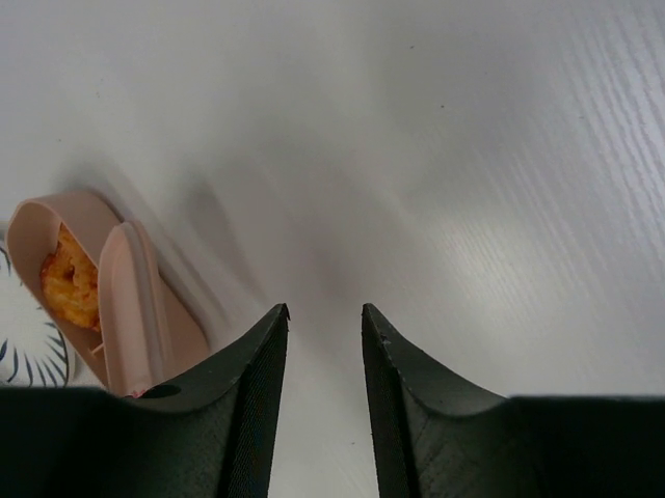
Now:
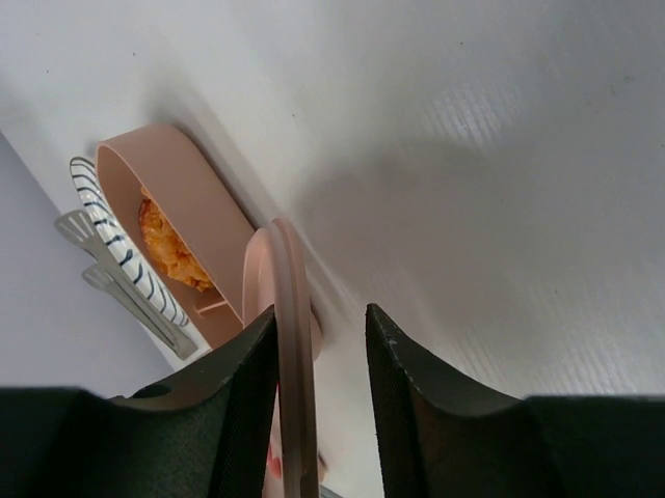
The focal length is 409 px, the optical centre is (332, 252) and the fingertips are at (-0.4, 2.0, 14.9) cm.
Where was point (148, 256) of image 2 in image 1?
[46, 306]
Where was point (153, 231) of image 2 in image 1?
[55, 281]
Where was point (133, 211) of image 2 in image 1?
[35, 266]
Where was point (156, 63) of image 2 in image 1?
[78, 144]
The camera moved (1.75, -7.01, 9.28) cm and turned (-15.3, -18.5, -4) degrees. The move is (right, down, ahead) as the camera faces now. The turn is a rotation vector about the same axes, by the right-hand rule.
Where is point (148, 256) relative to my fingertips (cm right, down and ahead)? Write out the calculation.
In image 1: (46, 306)
Lens distortion: small
Corrected for the turn = (46, 306) rotated by (15.3, 18.5, 4) degrees = (211, 182)
Parallax in y = 182 − 256 = -74 px
Pixels from centre = 182 − 252 = -70 px
Depth = (focal length × move down − pixels from centre × move ahead) ÷ parallax = (409 × (-7.01) − (-70) × 9.28) ÷ (-74) = (-2867.09 − (-649.6)) ÷ (-74) = -2217.49 ÷ (-74) = 30.0 cm
Right of the camera = (x − centre x) × depth ÷ focal length = (148 − 332) × 30.0 ÷ 409 = -13.5 cm
Down from the camera = (y − centre y) × depth ÷ focal length = (256 − 252) × 30.0 ÷ 409 = 0.3 cm
From the fingertips = (right, down, depth) − fingertips = (-13.5, 0.3, 30.0) − (-0.4, 2.0, 14.9) = (-13.1, -1.7, 15.1) cm
Is that point where the fingertips would close? no
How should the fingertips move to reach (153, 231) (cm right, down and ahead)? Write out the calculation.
In image 1: (55, 281)
Lens distortion: small
Corrected for the turn = (55, 281) rotated by (15.3, 18.5, 4) degrees = (217, 161)
Parallax in y = 161 − 231 = -70 px
Pixels from centre = 161 − 252 = -91 px
Depth = (focal length × move down − pixels from centre × move ahead) ÷ parallax = (409 × (-7.01) − (-91) × 9.28) ÷ (-70) = (-2867.09 − (-844.48)) ÷ (-70) = -2022.61 ÷ (-70) = 28.9 cm
Right of the camera = (x − centre x) × depth ÷ focal length = (153 − 332) × 28.9 ÷ 409 = -12.6 cm
Down from the camera = (y − centre y) × depth ÷ focal length = (231 − 252) × 28.9 ÷ 409 = -1.5 cm
From the fingertips = (right, down, depth) − fingertips = (-12.6, -1.5, 28.9) − (-0.4, 2.0, 14.9) = (-12.2, -3.5, 14.0) cm
Is that point where the fingertips would close? no
